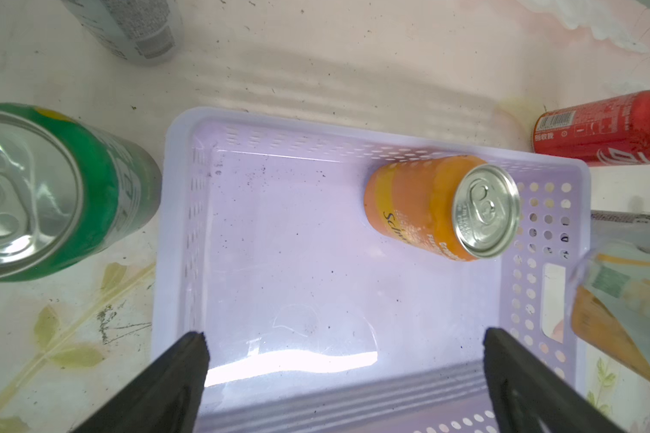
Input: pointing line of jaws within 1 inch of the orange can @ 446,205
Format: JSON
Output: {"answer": false}
